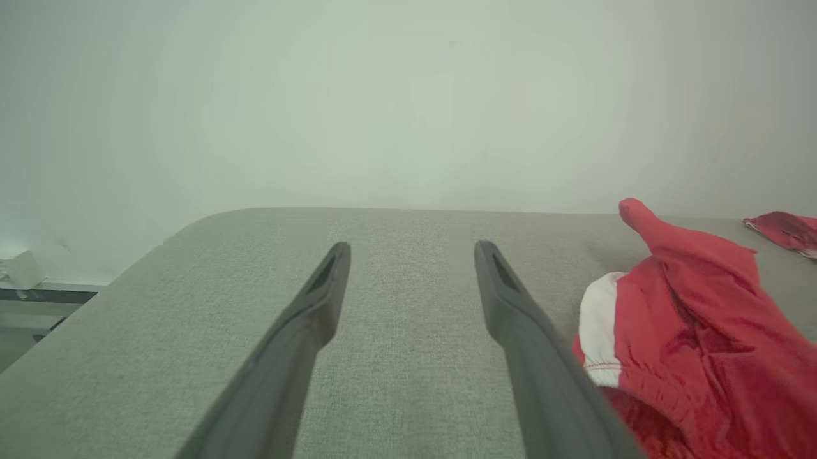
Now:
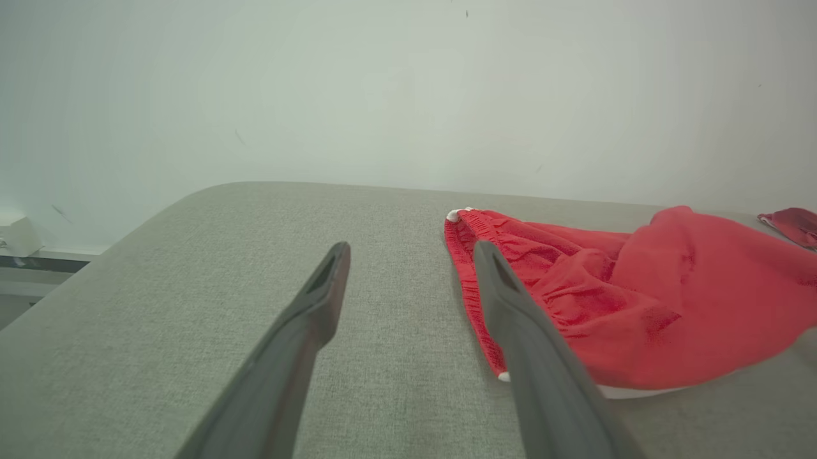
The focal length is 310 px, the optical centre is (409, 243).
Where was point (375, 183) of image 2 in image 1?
[371, 205]
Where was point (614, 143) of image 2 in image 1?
[599, 157]
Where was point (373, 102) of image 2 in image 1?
[365, 129]
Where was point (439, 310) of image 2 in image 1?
[433, 327]
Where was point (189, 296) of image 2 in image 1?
[194, 324]
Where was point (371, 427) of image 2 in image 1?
[370, 442]
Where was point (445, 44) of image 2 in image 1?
[431, 72]
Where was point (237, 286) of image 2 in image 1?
[240, 312]
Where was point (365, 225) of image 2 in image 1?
[361, 248]
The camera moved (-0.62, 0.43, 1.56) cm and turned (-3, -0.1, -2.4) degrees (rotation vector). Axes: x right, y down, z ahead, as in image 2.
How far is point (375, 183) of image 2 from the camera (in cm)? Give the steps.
In image 1: (371, 205)
Lens distortion: small
With the camera's turn undone = (371, 205) rotated by (3, 0.1, 2.4) degrees = (373, 187)
Shift in y = 187 − 183 = 4 px, too small to triangulate
Estimated depth ≈ 63.5 cm
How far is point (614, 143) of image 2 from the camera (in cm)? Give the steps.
In image 1: (599, 157)
Lens distortion: small
With the camera's turn undone = (599, 157) rotated by (3, 0.1, 2.4) degrees = (607, 147)
Shift in x = 607 − 614 = -7 px, too small to triangulate
Estimated depth ≈ 59.6 cm
